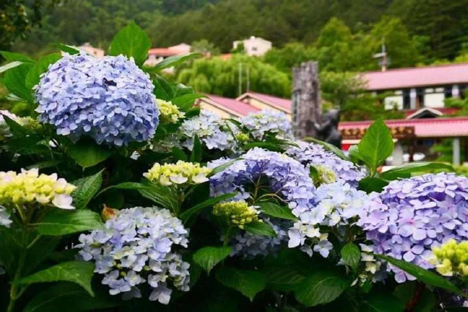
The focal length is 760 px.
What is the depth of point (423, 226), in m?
1.12
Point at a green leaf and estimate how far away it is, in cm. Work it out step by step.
Position in the image: (421, 273)
Opposite edges: (372, 254), (462, 292)
Size in pixels = √((462 − 372)² + (292 − 254)²) = 98 px
True size ≈ 14.0 cm
Depth = focal length × true size / size in pixels = 760 × 14.0 / 98 = 108.6 cm
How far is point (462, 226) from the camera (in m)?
1.12
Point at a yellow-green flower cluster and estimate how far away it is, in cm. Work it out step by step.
Position in the image: (178, 173)
Opposite edges: (143, 174), (210, 171)
Size in pixels = √((210 − 143)² + (174 − 171)²) = 67 px
True size ≈ 10.1 cm
Depth = focal length × true size / size in pixels = 760 × 10.1 / 67 = 114.6 cm
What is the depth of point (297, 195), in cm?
118.1
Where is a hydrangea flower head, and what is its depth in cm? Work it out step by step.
Position in the image: (98, 99)
Opposite edges: (35, 86), (158, 113)
Size in pixels = √((158 − 35)² + (113 − 86)²) = 126 px
True size ≈ 19.2 cm
Depth = focal length × true size / size in pixels = 760 × 19.2 / 126 = 115.8 cm
